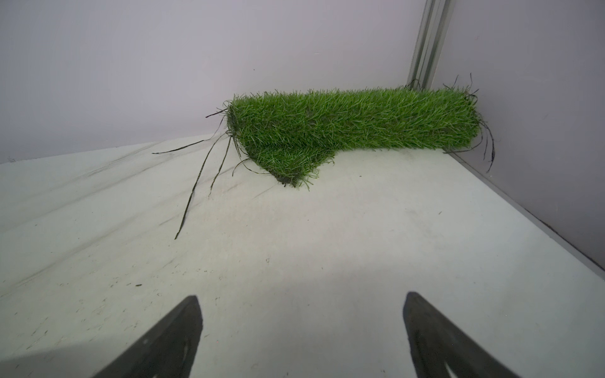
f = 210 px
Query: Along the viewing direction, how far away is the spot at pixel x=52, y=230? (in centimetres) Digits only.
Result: 23.1
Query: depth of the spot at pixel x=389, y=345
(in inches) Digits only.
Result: 5.7
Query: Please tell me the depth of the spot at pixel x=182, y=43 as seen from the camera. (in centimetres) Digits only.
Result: 31.7
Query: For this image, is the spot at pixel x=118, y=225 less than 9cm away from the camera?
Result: no
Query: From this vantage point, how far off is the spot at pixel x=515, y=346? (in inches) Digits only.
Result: 5.5
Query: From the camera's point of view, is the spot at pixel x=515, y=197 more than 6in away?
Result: yes
